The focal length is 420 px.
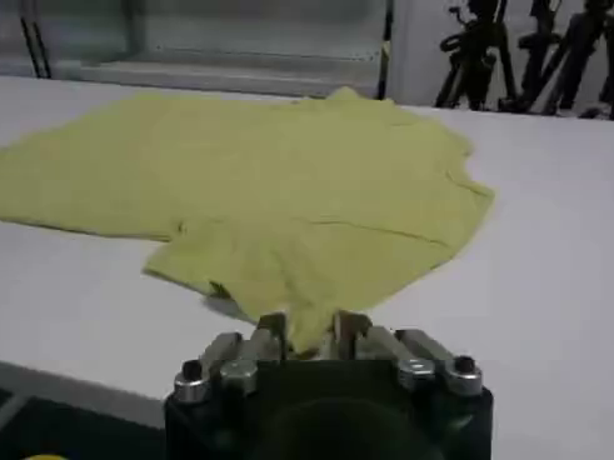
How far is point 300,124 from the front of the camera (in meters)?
0.563

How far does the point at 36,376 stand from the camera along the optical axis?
0.666ft

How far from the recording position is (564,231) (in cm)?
32.9

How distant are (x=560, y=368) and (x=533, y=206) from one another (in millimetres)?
197

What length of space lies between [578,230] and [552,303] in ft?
0.373

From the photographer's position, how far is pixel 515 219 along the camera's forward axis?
13.57 inches

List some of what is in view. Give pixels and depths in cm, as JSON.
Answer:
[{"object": "T-shirt", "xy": [276, 176], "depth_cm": 40.9}]

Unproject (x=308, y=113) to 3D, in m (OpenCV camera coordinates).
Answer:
(0.002, -0.171, 0.610)

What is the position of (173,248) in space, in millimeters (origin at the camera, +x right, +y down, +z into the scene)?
(-94, 13, 291)

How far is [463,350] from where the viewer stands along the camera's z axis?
21.7 centimetres

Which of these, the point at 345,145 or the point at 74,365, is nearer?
the point at 74,365

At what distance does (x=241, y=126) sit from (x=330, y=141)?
0.425 feet

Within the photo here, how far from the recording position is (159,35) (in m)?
1.519

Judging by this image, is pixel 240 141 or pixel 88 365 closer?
pixel 88 365

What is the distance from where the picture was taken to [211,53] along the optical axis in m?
1.470

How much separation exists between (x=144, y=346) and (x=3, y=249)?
0.526 ft

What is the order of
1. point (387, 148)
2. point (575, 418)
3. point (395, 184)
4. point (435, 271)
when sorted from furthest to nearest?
point (387, 148), point (395, 184), point (435, 271), point (575, 418)

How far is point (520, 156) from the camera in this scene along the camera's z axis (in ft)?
1.554
